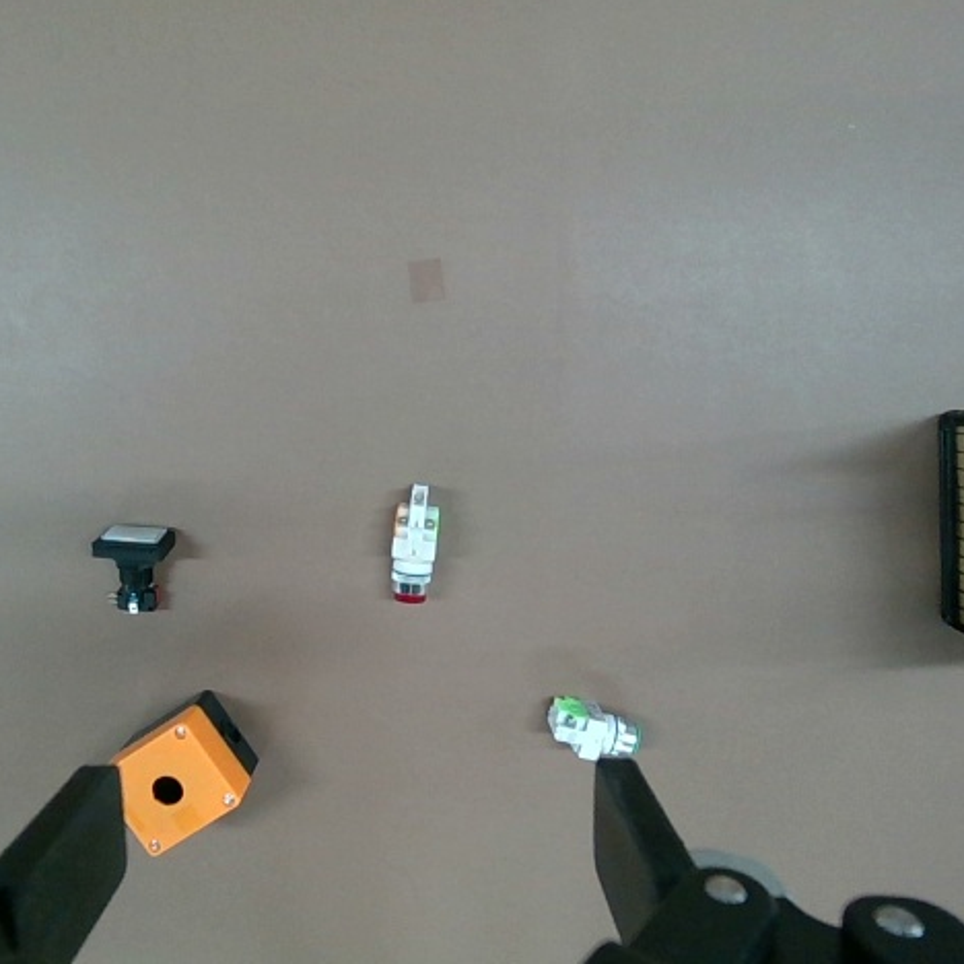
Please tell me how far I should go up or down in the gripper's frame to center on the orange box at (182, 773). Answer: down 17.3 cm
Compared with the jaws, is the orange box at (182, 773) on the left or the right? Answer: left
